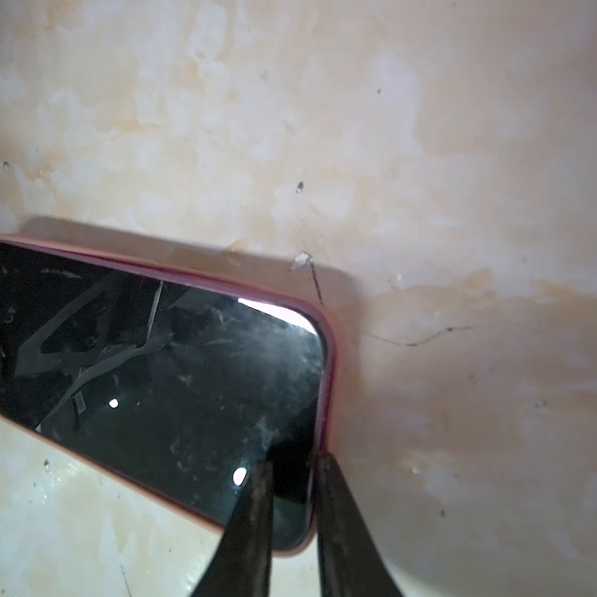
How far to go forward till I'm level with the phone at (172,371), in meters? approx. 0.022 m
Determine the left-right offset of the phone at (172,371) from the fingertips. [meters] left: 0.037 m
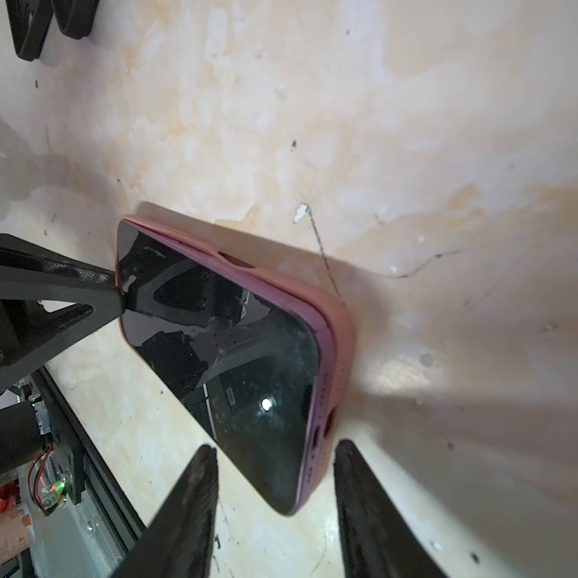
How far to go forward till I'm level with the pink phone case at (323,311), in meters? approx. 0.019 m
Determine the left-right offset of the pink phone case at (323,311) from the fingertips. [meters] right: 0.016 m
